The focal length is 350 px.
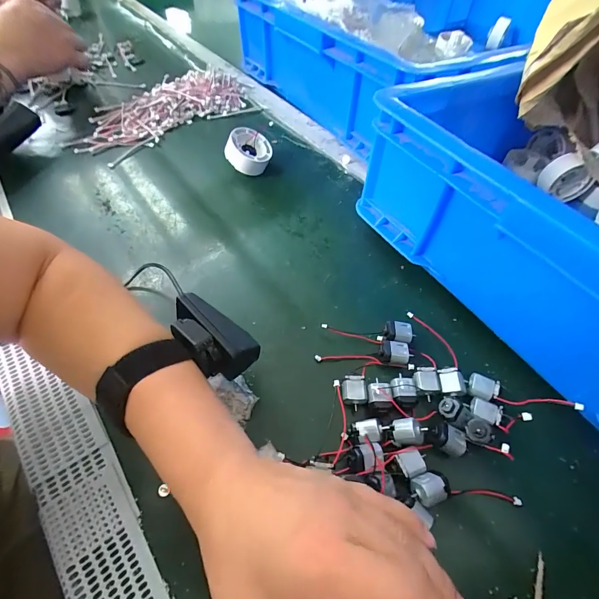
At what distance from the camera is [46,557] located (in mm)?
240

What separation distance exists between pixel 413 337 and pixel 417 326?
0.033 feet

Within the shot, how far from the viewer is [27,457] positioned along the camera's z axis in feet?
0.823

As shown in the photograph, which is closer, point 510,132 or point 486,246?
point 486,246

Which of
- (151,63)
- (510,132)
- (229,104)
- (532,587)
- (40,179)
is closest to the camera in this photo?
(532,587)

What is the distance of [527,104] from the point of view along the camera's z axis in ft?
1.092

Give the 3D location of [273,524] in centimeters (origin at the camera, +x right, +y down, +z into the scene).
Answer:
(-1.2, 10.2, 15.7)

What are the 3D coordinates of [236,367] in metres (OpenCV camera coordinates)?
(-0.046, 0.050, 0.253)

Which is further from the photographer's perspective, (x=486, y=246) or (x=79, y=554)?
(x=486, y=246)

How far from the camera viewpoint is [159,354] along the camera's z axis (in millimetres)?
225

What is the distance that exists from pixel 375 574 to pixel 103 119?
2.041 feet

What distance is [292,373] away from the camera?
299 millimetres

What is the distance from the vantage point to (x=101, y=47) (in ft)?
2.201

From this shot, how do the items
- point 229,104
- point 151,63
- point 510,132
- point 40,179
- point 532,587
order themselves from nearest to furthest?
point 532,587
point 510,132
point 40,179
point 229,104
point 151,63

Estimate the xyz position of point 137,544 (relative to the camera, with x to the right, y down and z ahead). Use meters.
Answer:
(-0.107, 0.161, 0.227)

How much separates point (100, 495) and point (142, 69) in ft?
2.219

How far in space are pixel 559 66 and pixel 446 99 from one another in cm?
8.8

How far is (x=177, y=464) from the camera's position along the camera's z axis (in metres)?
0.185

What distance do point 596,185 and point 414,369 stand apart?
0.336m

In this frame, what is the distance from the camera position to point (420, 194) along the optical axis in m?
0.305

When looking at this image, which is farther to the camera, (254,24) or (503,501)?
(254,24)

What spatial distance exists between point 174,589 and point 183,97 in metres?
0.582

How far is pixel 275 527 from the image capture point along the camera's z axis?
0.155m
